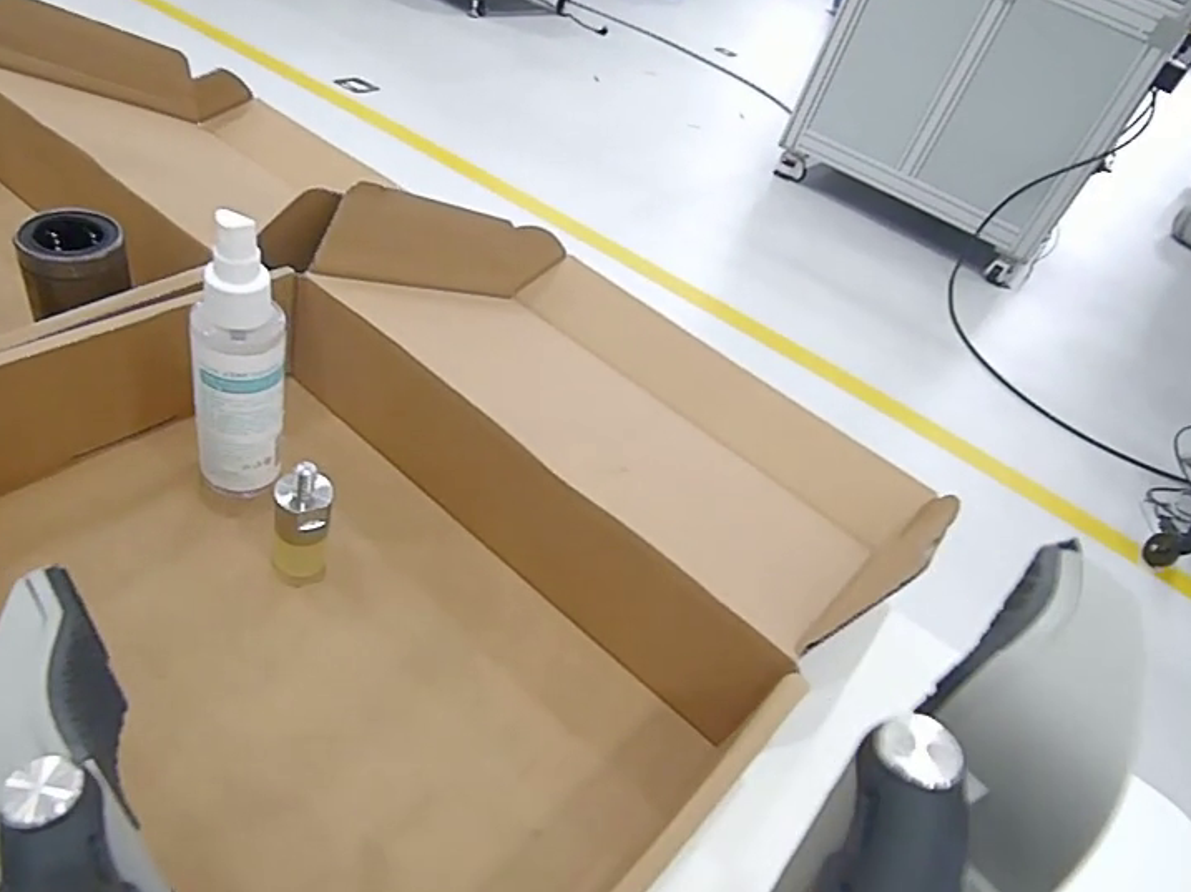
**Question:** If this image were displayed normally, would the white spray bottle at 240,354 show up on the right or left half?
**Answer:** left

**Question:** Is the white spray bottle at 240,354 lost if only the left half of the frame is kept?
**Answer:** no

